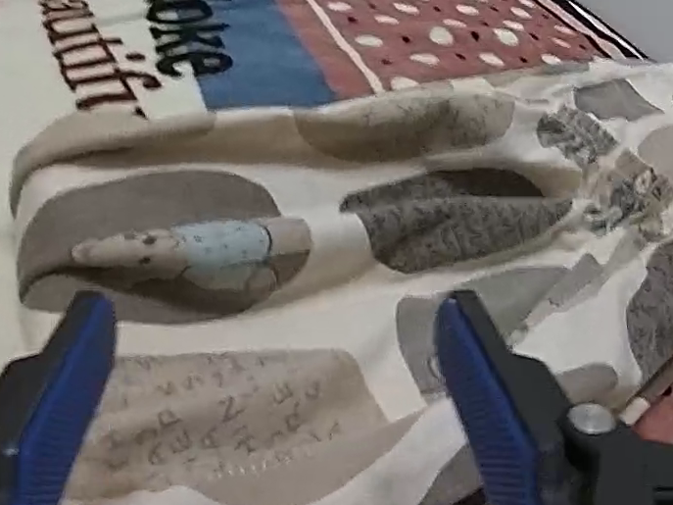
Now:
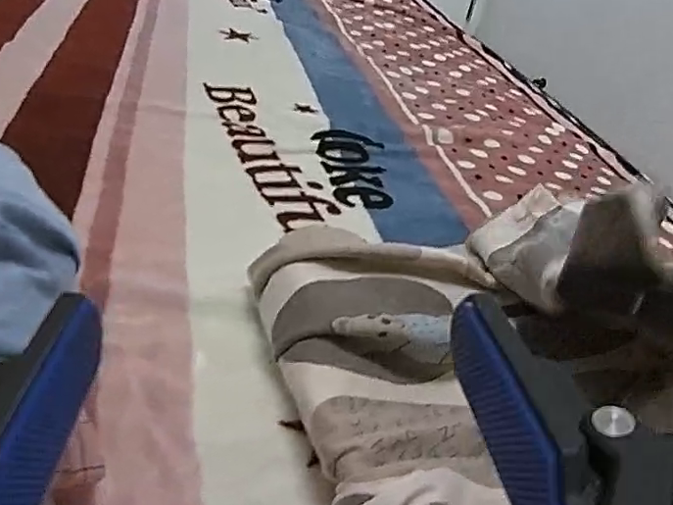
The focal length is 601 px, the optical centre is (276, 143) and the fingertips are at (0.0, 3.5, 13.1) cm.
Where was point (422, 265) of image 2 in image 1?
[215, 141]
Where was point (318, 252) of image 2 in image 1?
[73, 147]
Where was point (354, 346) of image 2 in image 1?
[114, 279]
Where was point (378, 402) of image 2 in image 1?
[142, 359]
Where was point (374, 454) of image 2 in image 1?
[106, 453]
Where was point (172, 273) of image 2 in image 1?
out of view
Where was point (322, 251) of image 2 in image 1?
[79, 145]
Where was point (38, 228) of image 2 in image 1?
out of view
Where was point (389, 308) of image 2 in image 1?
[167, 217]
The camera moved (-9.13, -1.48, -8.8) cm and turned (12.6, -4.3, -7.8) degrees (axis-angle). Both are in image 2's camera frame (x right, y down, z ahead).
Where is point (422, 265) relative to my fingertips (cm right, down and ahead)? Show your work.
Match in image 1: (215, 141)
Lens distortion: small
Without the rotation = (215, 141) rotated by (-12.6, 4.3, 7.8) degrees = (251, 269)
Shift in x = 251 − 422 = -171 px
Pixels from centre = 251 − 276 = -25 px
Depth = (focal length × move right − pixels from centre × move ahead) ÷ shift = (601 × (-9.13) − (-25) × (-8.8)) ÷ (-171) = (-5487.13 − 220) ÷ (-171) = -5707.13 ÷ (-171) = 33.4 cm
Right of the camera ≈ 8.4 cm
Down from the camera ≈ 7.0 cm
From the fingertips = (right, down, depth) − fingertips = (8.4, 7.0, 33.4) − (0.0, 3.5, 13.1) = (8.4, 3.5, 20.3) cm
Would closing now pinch that exact spot? no
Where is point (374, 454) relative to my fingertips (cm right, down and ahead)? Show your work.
Match in image 1: (106, 453)
Lens distortion: too large to triangulate
Depth by eye ≈ 22.1 cm
Right of the camera ≈ 4.0 cm
Down from the camera ≈ 12.8 cm
From the fingertips = (right, down, depth) − fingertips = (4.0, 12.8, 22.1) − (0.0, 3.5, 13.1) = (4.0, 9.3, 9.0) cm
Would closing now pinch that exact spot? no
